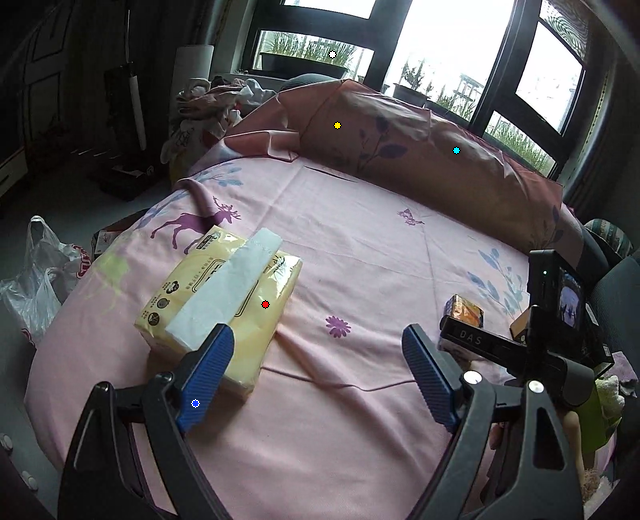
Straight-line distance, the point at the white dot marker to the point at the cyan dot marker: 898 millimeters.
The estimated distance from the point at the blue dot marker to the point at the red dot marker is 100 millimeters.
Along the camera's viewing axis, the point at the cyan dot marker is 482 millimeters out.
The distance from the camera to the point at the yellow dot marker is 501 millimeters.
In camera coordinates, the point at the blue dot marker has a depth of 68 millimeters.
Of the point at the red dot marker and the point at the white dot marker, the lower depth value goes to the point at the red dot marker.
